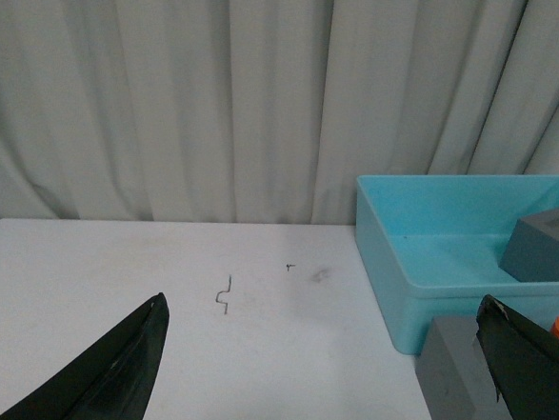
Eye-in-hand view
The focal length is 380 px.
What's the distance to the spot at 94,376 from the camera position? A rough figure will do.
7 cm.
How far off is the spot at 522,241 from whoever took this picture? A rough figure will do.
47 cm.
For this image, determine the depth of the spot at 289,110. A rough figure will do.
49 cm.
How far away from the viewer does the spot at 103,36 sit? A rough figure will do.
46 cm.
